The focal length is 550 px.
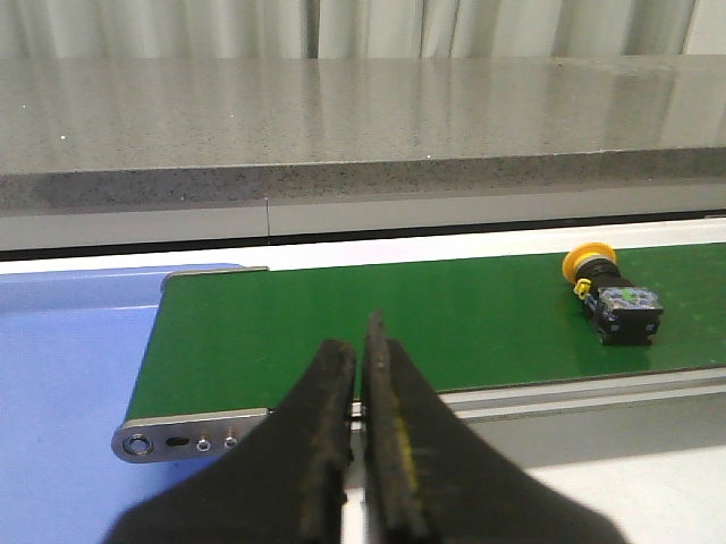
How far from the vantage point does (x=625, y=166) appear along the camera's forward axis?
2.107ft

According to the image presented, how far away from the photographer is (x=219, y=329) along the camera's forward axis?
0.37 metres

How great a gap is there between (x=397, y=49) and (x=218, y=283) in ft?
2.82

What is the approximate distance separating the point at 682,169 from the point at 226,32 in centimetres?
84.2

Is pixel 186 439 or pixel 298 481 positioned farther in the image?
pixel 186 439

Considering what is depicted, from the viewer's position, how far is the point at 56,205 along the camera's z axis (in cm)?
55.0

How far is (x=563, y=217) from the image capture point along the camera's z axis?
0.66 meters

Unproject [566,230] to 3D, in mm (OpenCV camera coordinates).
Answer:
(236, -19, 650)

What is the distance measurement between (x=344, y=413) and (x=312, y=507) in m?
0.03

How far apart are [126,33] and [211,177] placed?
675mm

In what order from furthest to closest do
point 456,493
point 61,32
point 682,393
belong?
point 61,32
point 682,393
point 456,493

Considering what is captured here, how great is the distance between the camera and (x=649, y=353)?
1.165 feet

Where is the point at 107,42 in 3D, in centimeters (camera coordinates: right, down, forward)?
(-48.9, -38.9, 106.8)

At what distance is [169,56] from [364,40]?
15.24 inches

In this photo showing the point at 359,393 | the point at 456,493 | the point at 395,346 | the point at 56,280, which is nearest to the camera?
the point at 456,493

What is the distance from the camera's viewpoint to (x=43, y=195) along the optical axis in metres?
0.54

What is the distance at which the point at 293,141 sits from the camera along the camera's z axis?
642 millimetres

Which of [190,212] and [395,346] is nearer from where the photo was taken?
[395,346]

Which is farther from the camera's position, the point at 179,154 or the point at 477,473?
the point at 179,154

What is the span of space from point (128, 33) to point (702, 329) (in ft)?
3.51

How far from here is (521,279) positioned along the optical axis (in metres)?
0.43

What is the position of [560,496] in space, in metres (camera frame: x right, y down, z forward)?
(0.023, 0.030, 0.066)

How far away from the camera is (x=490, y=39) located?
117.4cm
